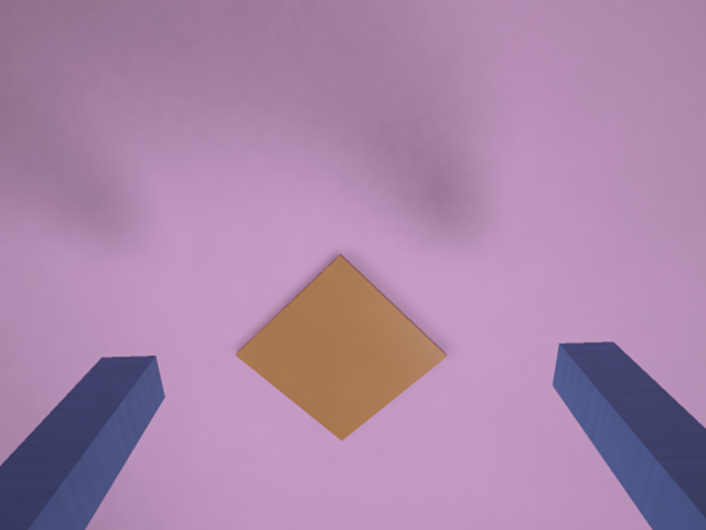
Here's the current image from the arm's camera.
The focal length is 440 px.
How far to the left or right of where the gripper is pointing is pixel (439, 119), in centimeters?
2.8 cm to the right.
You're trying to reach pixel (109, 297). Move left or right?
Left!
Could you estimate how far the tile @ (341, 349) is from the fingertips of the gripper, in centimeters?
The fingertips are 5.9 cm from the tile @ (341, 349).
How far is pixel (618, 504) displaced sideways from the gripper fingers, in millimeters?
Around 121 mm to the right.
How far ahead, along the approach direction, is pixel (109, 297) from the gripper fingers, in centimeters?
About 5.7 cm along the axis.
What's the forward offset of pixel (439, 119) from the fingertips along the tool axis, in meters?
Approx. 0.056 m.
